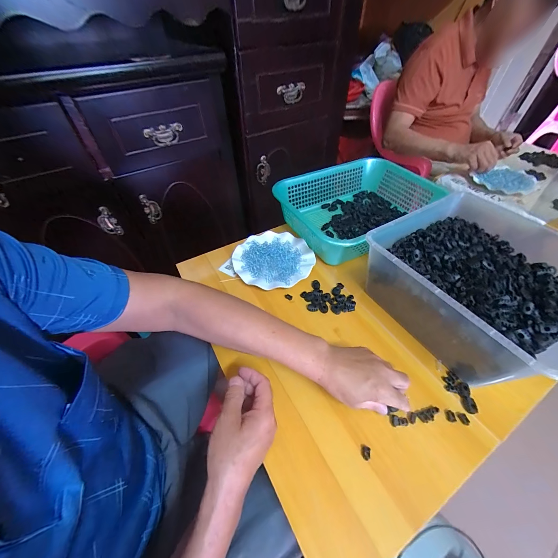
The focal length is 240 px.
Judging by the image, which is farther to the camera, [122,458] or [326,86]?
[326,86]

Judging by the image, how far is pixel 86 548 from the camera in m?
0.24

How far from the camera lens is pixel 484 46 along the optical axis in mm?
817

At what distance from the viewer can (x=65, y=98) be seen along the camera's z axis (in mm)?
452

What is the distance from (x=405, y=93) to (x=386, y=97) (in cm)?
17.8

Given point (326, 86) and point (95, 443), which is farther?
point (326, 86)

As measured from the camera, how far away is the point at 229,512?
23.3 centimetres

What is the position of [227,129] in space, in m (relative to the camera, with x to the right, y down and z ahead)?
(-0.137, -0.395, 0.638)

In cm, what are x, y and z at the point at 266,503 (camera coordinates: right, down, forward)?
(-1.8, 31.0, 33.2)

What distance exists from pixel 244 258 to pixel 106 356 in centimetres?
33.6

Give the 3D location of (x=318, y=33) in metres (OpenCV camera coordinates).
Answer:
(0.096, -0.605, 0.596)

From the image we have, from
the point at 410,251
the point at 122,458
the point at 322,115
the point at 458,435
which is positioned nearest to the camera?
the point at 122,458

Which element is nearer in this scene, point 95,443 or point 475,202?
point 95,443

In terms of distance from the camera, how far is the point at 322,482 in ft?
1.04

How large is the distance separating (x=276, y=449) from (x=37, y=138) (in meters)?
0.71

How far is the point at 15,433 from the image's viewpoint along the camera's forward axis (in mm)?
191

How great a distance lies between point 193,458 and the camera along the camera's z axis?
42.4 cm

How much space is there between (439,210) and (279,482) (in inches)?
22.39

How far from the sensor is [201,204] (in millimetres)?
732

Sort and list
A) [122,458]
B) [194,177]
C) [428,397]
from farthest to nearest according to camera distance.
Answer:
1. [194,177]
2. [428,397]
3. [122,458]

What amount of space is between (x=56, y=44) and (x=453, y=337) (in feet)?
3.75

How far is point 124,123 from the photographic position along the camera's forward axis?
0.52 meters

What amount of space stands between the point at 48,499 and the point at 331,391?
298 mm
